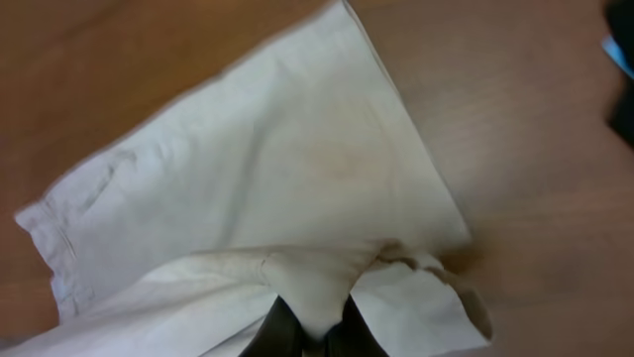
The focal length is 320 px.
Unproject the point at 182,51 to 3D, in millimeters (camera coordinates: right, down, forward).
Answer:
(-167, -160, 407)

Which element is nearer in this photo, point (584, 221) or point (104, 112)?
point (584, 221)

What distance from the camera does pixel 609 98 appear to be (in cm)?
24.4

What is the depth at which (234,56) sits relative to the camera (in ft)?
1.24

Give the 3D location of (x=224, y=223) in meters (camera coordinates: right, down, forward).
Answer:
(-0.102, 0.053, 0.365)

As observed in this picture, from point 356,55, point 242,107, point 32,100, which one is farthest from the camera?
point 32,100

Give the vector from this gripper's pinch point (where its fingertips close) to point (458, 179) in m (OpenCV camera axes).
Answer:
(0.126, -0.032, 0.185)

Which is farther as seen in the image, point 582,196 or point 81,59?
point 81,59

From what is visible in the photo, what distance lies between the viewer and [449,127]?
0.937 ft

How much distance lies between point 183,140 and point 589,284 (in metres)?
0.42

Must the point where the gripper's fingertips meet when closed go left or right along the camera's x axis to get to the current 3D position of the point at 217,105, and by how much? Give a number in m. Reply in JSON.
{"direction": "left", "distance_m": 0.114}

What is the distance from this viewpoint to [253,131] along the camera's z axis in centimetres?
36.0

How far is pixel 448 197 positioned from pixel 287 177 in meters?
0.16

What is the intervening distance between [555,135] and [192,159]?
0.37m

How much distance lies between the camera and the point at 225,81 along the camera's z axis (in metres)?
0.38

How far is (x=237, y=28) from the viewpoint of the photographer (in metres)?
0.38

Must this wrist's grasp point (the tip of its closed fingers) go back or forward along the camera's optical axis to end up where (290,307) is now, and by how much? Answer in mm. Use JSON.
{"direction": "back", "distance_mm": 23}

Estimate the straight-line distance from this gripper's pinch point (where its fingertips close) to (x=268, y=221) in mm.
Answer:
255

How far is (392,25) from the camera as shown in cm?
31.1

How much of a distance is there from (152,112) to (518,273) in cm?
44.2

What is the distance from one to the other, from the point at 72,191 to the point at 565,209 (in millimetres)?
590

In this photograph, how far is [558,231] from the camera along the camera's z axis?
250 mm

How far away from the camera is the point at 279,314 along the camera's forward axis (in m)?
0.07

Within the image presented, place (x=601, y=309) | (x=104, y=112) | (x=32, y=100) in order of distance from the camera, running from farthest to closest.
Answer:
1. (x=32, y=100)
2. (x=104, y=112)
3. (x=601, y=309)

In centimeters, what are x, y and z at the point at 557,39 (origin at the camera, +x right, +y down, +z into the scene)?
(19.9, -11.3, 26.0)

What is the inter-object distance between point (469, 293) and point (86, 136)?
52.4cm
